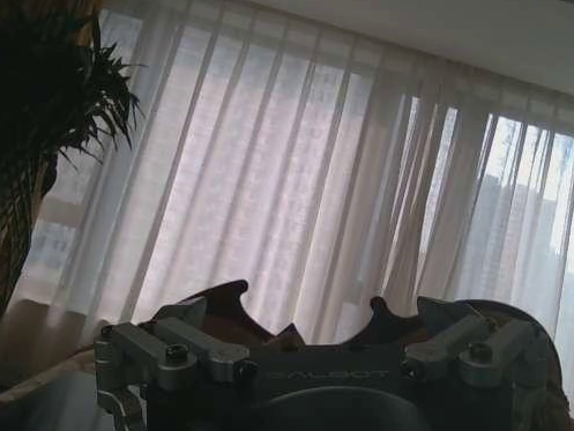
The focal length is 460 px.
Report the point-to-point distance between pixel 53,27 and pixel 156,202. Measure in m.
About 1.01 meters.
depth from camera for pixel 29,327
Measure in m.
About 2.29 meters.
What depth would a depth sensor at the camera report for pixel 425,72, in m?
About 2.53 meters.
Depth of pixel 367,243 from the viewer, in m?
About 2.43 meters.
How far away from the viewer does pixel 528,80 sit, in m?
About 2.35 meters.
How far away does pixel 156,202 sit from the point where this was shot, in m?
About 2.38 meters.
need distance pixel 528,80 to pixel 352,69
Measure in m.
About 0.92 meters.
